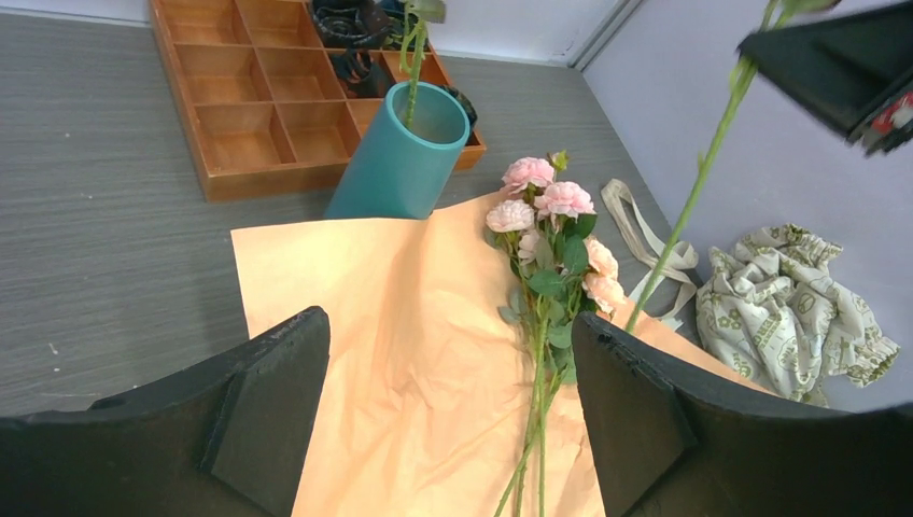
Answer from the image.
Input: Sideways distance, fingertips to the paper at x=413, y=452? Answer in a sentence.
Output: The lateral shift required before the jaws line up with the paper at x=413, y=452 is 0.038 meters to the left.
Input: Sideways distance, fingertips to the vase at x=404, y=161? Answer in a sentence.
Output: The lateral shift required before the jaws line up with the vase at x=404, y=161 is 0.038 meters to the left.
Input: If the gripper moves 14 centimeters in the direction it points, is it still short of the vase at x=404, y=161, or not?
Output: Yes
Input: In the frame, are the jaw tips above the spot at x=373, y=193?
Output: No.
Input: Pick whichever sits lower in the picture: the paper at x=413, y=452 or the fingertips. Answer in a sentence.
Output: In the picture, the paper at x=413, y=452 appears lower than the fingertips.
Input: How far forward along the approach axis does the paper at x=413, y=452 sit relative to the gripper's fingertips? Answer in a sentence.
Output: The fingertips would draw even with the paper at x=413, y=452 after a forward move of 0.064 meters.
